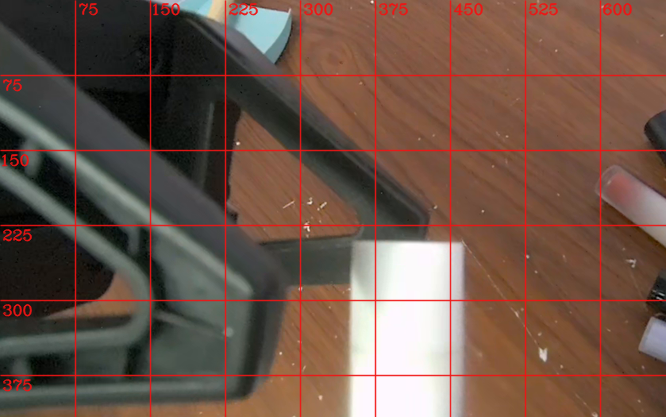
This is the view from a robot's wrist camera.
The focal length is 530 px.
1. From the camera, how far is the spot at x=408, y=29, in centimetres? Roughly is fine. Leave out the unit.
45
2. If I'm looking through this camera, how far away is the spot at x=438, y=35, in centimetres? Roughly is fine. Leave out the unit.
43
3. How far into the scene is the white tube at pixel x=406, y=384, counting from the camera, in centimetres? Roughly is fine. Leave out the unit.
9
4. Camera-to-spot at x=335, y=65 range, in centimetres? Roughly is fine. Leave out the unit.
45
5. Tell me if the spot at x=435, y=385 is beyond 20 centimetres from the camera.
No.
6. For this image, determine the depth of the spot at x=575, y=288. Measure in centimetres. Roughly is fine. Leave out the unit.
29
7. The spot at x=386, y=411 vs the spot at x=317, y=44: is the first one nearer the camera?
Yes.
